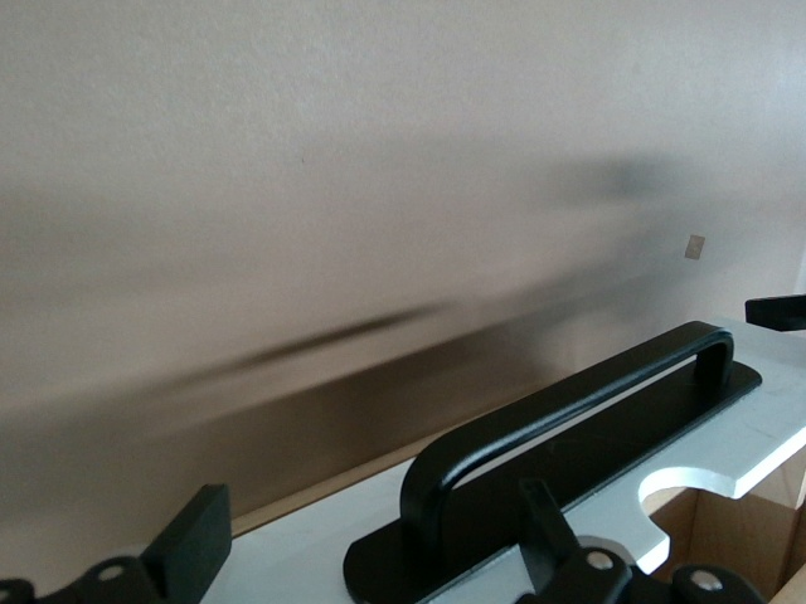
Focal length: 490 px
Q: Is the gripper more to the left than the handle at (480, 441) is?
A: Yes.
